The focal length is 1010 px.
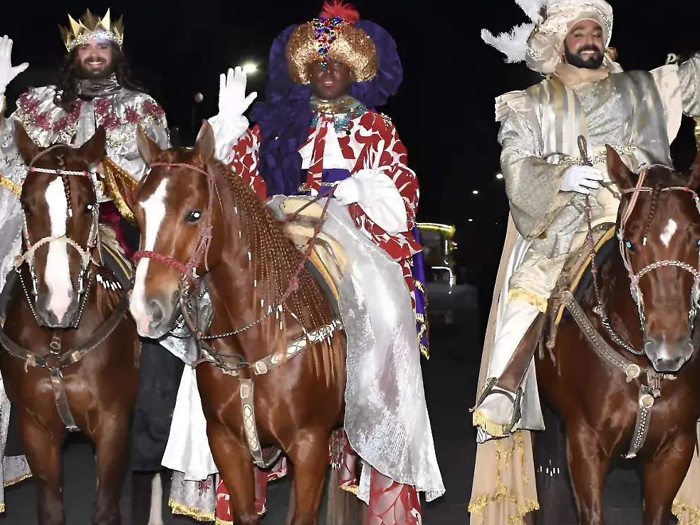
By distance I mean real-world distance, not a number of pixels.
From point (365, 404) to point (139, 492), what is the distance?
1.88 m

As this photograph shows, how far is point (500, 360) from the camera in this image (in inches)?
189

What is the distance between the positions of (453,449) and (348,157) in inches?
192

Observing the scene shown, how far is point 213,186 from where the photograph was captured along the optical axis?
13.4 ft

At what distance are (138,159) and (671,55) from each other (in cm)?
276

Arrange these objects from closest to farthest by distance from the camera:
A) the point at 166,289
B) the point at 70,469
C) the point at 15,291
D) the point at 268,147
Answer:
the point at 166,289
the point at 15,291
the point at 268,147
the point at 70,469

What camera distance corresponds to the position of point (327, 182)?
17.5ft

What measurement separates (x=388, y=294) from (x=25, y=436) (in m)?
1.84

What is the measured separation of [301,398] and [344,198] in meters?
1.10

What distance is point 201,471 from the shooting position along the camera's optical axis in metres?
5.11

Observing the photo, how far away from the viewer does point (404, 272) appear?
546 cm

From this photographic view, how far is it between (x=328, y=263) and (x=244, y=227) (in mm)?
744

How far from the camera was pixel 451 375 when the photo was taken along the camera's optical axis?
15.0m

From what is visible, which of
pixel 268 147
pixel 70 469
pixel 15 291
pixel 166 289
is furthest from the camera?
pixel 70 469

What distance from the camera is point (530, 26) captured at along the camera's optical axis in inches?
214

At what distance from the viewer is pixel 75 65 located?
213 inches

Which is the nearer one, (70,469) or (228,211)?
(228,211)

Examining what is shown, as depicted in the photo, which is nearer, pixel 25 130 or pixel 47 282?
pixel 47 282

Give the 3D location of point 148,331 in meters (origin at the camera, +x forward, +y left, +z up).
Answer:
(3.63, 0.72, -0.25)

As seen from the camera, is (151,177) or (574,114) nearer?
(151,177)

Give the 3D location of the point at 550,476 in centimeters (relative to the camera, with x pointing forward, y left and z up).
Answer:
(548, -110, -117)

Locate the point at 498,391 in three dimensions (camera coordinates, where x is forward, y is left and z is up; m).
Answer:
(4.64, -0.69, -0.60)

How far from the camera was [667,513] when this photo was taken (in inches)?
174
